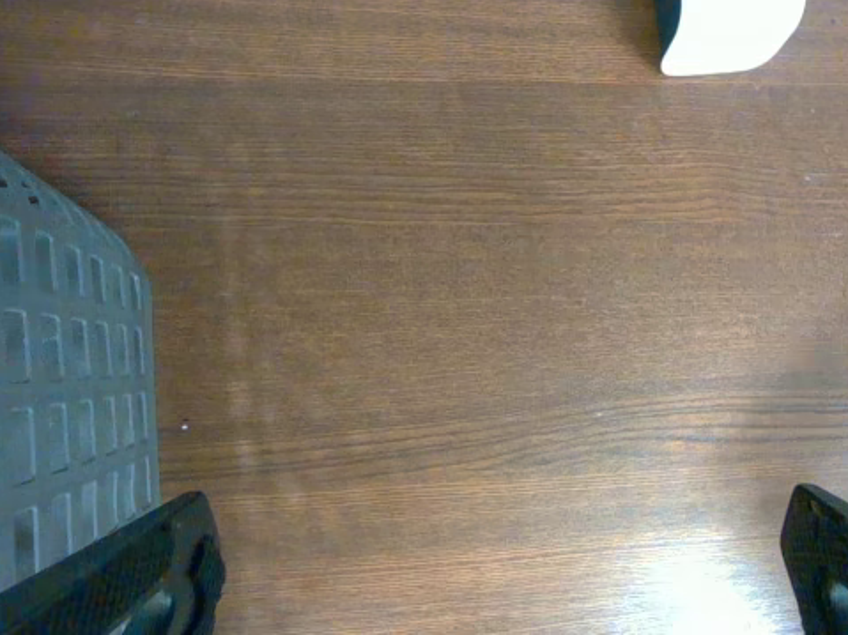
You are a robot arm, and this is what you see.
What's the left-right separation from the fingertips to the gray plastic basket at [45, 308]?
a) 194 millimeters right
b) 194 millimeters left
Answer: b
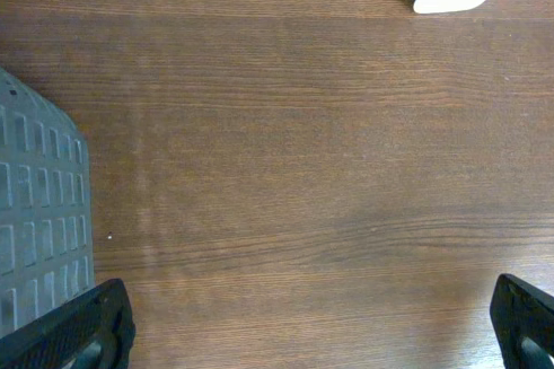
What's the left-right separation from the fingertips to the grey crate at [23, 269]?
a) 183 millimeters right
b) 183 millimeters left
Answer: b
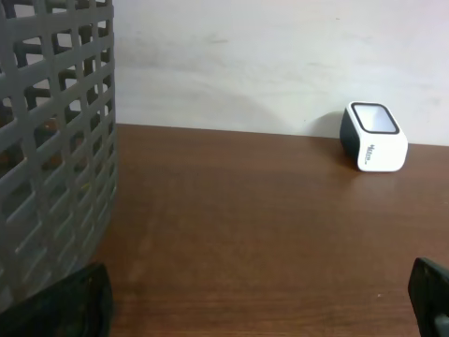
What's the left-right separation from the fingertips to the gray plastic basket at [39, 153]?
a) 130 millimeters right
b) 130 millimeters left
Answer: b
